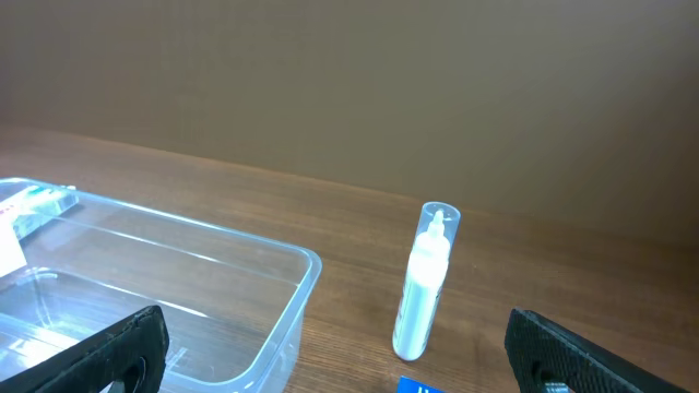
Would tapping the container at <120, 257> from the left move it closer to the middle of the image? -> yes
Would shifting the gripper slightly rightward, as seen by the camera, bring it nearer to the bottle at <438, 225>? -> yes
